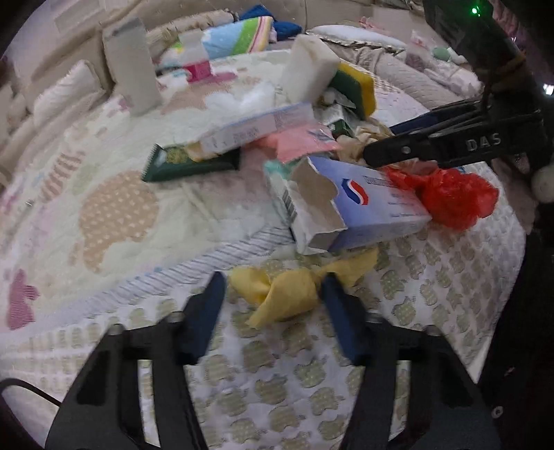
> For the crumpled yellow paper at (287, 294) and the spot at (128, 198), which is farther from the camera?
The spot at (128, 198)
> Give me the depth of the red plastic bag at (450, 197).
119mm
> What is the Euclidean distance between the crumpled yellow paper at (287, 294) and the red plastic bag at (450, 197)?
139mm
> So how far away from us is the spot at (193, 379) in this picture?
99mm
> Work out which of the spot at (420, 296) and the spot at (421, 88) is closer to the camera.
The spot at (420, 296)
